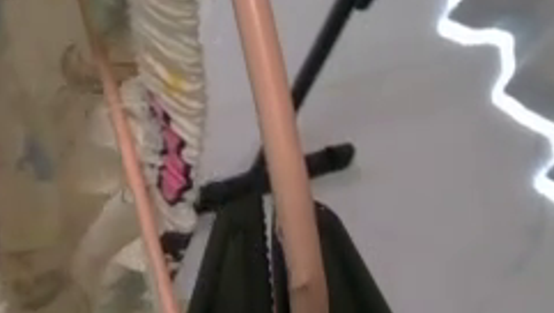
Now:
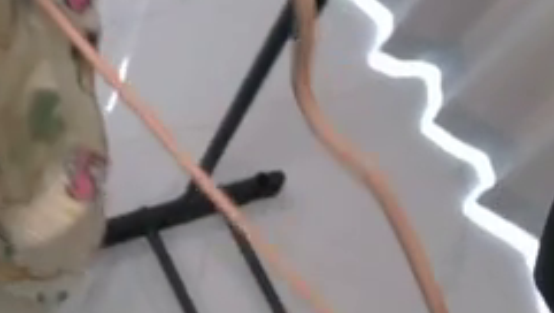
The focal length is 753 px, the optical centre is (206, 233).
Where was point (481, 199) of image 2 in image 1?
[551, 174]
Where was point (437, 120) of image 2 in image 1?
[509, 91]
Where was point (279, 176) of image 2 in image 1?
[348, 148]
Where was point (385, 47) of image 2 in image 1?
[454, 15]
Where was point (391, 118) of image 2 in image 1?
[462, 88]
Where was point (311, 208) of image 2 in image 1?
[379, 183]
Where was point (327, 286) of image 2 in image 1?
[395, 262]
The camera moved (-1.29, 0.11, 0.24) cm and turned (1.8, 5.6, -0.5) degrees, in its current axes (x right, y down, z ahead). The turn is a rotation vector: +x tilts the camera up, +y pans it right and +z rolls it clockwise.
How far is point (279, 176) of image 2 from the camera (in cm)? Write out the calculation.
In image 1: (348, 148)
Lens distortion: small
Corrected for the turn = (348, 148) rotated by (-1.8, -5.6, 0.5) degrees = (273, 174)
Shift in x = 273 - 279 = -6 px, too small to triangulate
Depth ~ 131.5 cm
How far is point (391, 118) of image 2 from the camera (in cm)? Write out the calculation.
In image 1: (462, 88)
Lens distortion: small
Corrected for the turn = (462, 88) rotated by (-1.8, -5.6, 0.5) degrees = (382, 118)
Shift in x = 382 - 391 = -9 px, too small to triangulate
Depth ~ 147.4 cm
